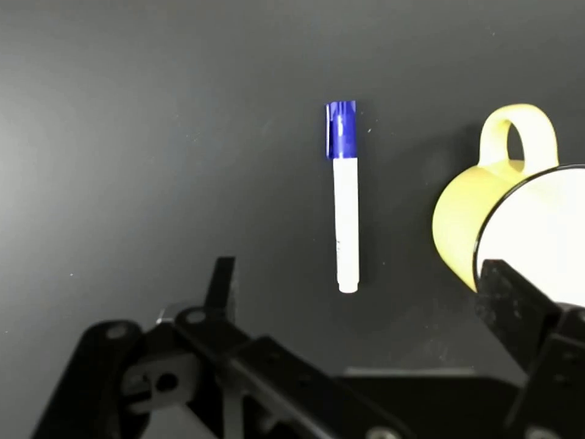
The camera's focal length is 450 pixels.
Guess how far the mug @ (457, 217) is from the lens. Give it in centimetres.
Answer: Roughly 28 cm
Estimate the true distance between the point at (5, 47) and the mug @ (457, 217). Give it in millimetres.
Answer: Roughly 312 mm
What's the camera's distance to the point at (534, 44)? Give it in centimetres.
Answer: Roughly 30 cm
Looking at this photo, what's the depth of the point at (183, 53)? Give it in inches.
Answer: Roughly 12 in
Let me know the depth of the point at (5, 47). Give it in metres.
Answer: Roughly 0.29 m
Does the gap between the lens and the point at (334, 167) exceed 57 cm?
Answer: No
